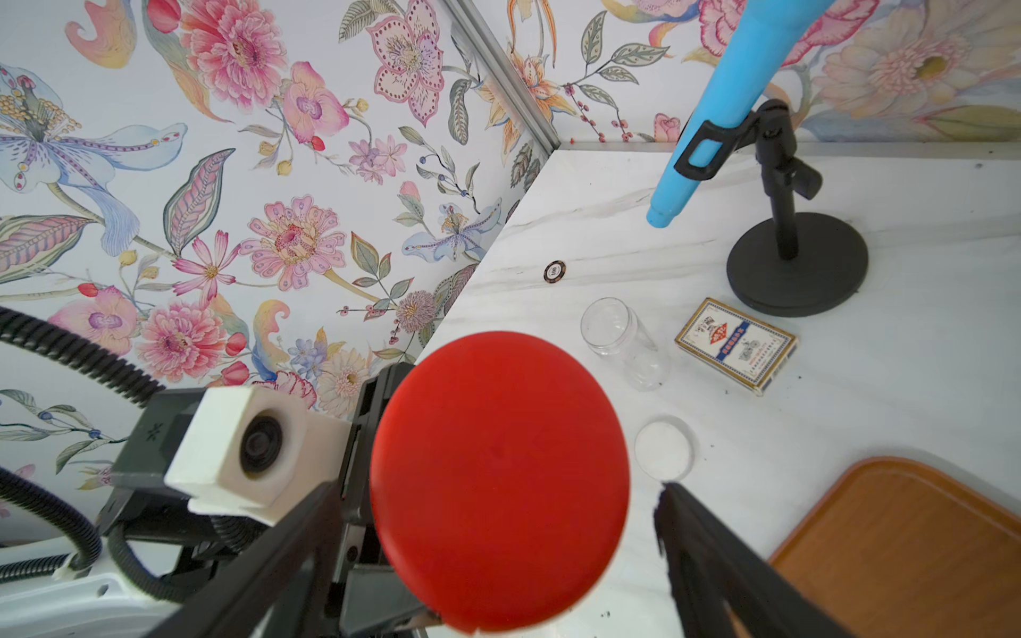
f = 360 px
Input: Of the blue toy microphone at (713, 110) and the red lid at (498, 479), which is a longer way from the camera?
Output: the blue toy microphone
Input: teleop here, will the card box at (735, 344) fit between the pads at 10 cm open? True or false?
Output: true
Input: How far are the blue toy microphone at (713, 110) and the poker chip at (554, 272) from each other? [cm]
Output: 35.9 cm
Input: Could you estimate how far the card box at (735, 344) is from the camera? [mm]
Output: 359 mm
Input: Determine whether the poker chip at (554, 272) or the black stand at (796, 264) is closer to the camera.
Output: the black stand
